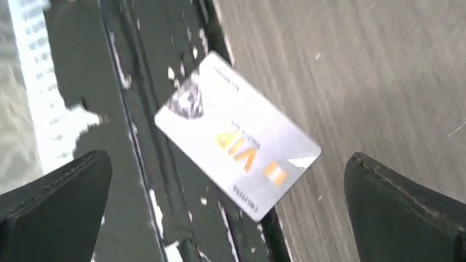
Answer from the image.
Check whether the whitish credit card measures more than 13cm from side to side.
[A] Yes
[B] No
B

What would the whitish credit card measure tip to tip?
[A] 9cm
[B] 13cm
A

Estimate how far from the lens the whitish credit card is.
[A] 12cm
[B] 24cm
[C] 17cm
B

